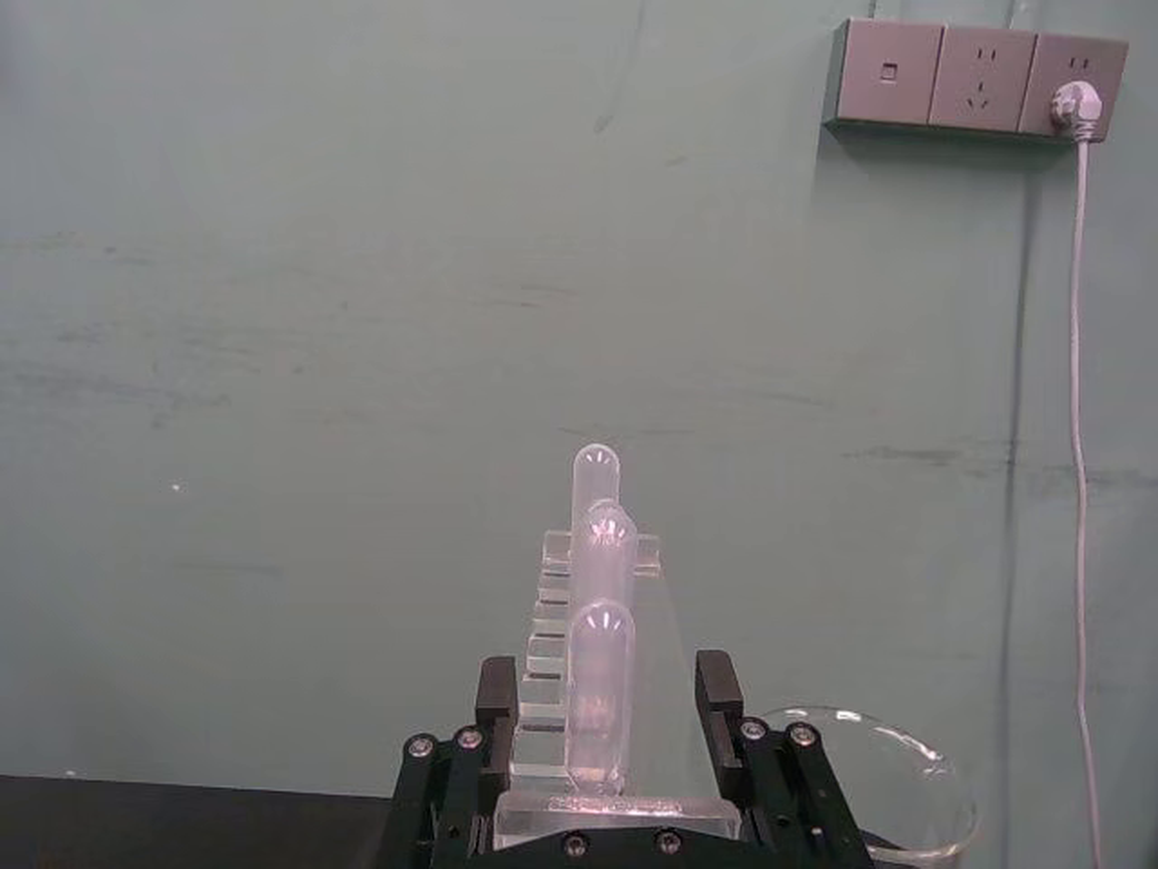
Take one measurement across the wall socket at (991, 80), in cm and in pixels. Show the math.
Real span ≈ 8.3 cm
Edge pixels: (937, 71), (1026, 86)
Span in pixels = √((1026 − 937)² + (86 − 71)²) = 90 px
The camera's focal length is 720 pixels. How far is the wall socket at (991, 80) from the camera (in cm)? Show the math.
Depth = focal length × real span / span in pixels = 720 × 8.3 / 90 = 66.4 cm
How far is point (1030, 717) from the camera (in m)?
0.803
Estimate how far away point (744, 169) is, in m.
0.676
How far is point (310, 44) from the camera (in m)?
0.645
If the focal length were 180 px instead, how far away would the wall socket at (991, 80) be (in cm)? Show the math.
Depth = focal length × real span / span in pixels = 180 × 8.3 / 90 = 16.6 cm
